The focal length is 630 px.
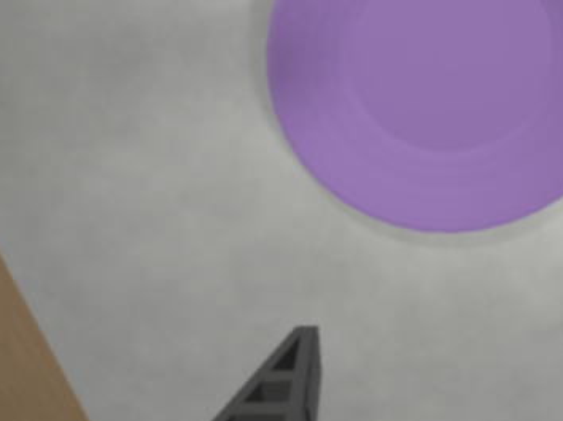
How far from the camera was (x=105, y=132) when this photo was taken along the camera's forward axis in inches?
13.68

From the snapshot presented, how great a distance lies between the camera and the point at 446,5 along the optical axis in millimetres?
283

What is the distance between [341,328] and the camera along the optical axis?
392 mm

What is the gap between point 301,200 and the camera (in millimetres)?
351

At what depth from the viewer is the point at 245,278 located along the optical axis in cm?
38.3

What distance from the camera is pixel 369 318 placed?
0.385m

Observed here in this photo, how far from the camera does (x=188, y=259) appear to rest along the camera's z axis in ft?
1.251

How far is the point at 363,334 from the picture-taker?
39.2 cm

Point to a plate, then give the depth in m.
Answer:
[457, 48], 0.292 m
